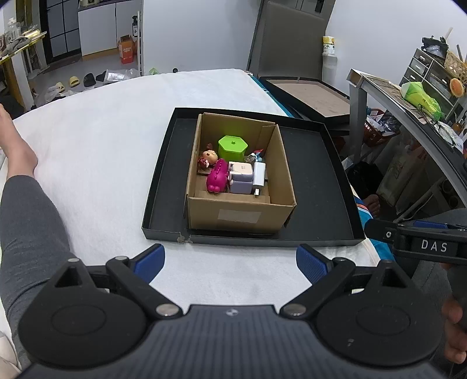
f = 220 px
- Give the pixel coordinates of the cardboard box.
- (239, 216)
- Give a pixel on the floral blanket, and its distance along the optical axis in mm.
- I'd need a view that shows the floral blanket, and this one doesn't.
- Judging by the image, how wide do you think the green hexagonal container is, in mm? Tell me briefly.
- 54 millimeters or so.
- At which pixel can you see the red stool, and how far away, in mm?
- I don't see the red stool anywhere in the frame.
